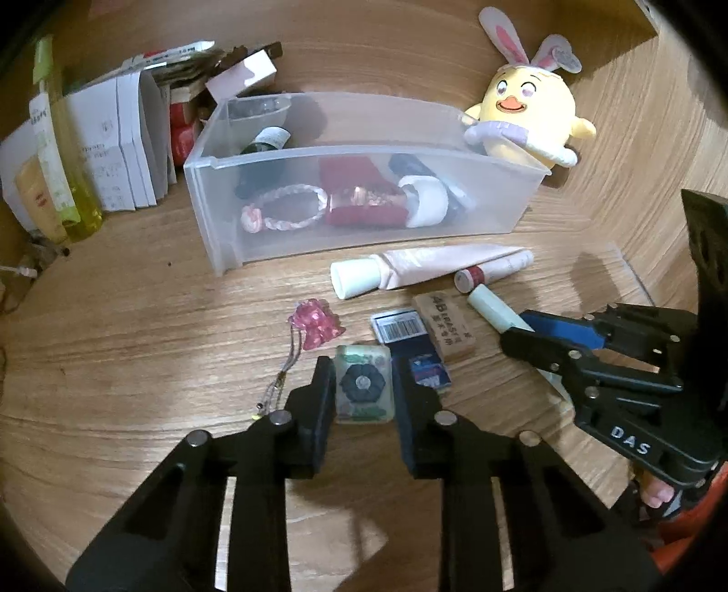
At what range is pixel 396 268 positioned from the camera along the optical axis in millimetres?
164

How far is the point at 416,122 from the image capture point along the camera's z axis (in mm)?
273

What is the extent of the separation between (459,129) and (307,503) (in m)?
0.357

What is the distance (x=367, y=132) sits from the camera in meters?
0.269

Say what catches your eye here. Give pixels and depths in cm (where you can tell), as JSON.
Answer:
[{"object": "pink charm", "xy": [314, 322], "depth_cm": 14.5}, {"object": "barcoded blue card", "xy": [403, 328], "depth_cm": 14.7}, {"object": "pink tube", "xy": [423, 267], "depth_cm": 17.0}, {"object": "small green packet", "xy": [363, 384], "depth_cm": 11.7}, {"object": "yellow plush chick", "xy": [523, 123], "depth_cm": 27.0}, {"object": "yellow-green spray bottle", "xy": [59, 173]}]

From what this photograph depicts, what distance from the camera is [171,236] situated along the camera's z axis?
0.179 metres

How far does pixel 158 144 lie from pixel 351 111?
0.195 metres

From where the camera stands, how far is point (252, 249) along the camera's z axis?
6.34 inches

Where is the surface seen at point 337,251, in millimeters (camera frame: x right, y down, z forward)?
(-18, -29, 188)

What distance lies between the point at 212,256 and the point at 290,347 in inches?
2.85

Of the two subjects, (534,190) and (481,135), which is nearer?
(534,190)

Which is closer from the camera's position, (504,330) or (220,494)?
(220,494)

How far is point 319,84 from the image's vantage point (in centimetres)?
29.4

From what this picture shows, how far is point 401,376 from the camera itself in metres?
0.102

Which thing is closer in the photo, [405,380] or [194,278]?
[405,380]

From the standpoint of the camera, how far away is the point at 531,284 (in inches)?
7.70

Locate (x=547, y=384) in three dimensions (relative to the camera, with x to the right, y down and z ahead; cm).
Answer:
(11.4, 5.6, 14.0)

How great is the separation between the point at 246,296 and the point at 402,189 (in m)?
0.113
